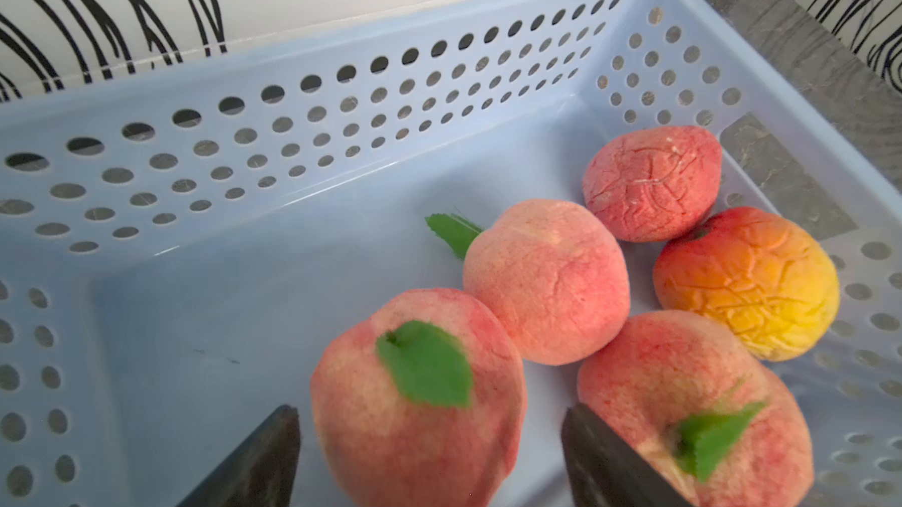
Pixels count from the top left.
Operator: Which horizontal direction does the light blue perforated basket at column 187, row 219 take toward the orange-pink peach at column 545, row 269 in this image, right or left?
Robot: Right.
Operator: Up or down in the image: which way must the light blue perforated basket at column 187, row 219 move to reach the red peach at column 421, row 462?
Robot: Down.
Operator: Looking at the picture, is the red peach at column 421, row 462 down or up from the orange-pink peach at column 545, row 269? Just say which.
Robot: Down.
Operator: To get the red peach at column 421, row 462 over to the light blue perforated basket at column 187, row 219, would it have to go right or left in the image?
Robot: Left.
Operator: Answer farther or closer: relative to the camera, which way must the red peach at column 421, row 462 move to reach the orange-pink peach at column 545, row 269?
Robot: Farther.
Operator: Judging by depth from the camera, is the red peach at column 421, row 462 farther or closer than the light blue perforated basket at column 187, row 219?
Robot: Closer.
